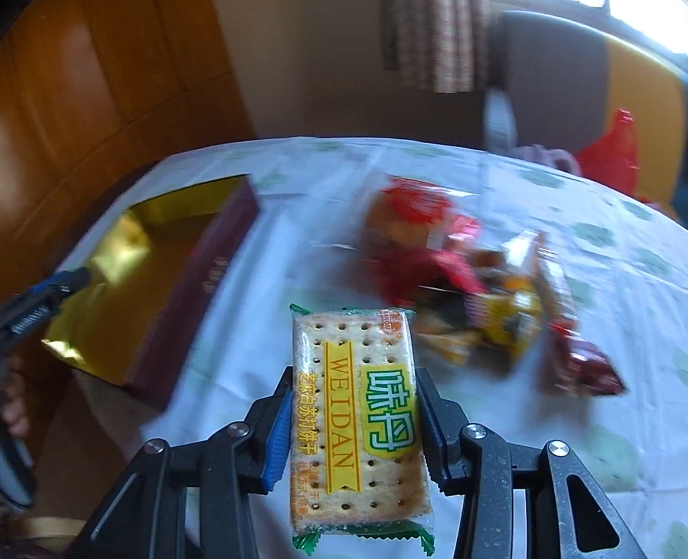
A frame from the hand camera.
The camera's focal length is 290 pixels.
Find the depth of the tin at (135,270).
34.2 cm
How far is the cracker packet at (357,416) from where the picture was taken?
9.2 cm
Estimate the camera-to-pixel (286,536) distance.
12.3 cm
